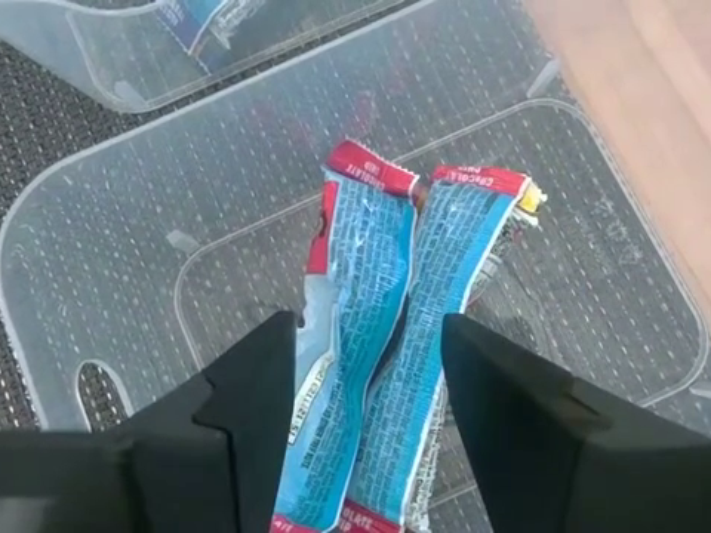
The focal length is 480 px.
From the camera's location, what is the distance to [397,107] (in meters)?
0.190

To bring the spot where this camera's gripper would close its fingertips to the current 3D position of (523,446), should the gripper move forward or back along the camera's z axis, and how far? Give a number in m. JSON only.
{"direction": "back", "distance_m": 0.035}

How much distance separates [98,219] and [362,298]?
0.110 metres

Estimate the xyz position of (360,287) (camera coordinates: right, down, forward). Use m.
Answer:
(0.001, 0.007, 0.147)

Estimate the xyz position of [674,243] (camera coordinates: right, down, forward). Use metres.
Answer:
(0.118, -0.009, 0.188)

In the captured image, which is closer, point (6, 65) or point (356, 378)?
point (356, 378)

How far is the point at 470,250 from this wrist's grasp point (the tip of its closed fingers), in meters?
0.055

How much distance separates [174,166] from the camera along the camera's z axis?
18.4cm

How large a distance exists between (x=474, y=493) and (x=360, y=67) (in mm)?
164

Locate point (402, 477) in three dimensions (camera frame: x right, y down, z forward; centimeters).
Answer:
(1.4, 6.3, 14.4)

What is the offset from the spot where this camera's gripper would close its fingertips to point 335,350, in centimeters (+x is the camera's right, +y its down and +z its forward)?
(-0.8, 0.6, 3.5)

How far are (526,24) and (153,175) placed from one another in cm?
16.0

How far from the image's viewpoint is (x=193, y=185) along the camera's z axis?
0.600 ft

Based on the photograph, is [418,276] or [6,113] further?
[6,113]

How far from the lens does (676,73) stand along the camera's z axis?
19.8 cm

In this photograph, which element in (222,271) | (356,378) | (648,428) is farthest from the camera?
(222,271)

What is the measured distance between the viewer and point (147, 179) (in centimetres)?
18.3

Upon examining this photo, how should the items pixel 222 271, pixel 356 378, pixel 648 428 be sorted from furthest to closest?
pixel 222 271 > pixel 356 378 > pixel 648 428

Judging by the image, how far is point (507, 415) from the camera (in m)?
0.080

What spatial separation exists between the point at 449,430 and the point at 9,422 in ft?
0.527

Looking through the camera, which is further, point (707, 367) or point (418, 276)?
point (707, 367)

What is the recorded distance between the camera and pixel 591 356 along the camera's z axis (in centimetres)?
18.0

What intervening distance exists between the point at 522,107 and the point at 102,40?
162mm

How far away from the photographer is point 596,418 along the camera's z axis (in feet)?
0.218

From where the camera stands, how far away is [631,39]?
199mm

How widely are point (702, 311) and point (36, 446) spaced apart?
0.212 metres

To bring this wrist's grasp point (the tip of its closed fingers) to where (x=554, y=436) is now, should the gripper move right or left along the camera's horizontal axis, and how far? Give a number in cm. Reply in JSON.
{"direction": "right", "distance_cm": 2.5}
